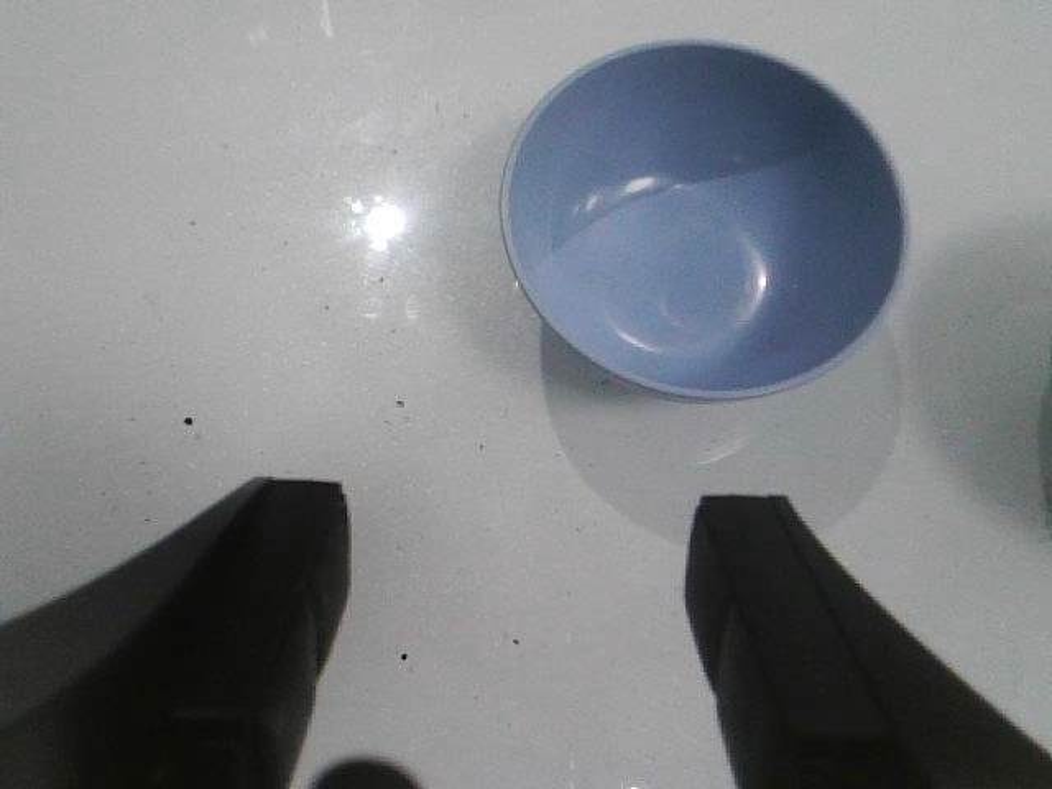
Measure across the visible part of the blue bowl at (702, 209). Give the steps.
Physical size: about 13.2 cm
Edges: (531, 116), (873, 322)
Apparent size = sqrt((873 - 531)^2 + (322 - 116)^2) = 399 px
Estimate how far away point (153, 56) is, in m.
0.360
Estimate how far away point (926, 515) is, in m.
0.289
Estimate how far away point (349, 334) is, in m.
0.313
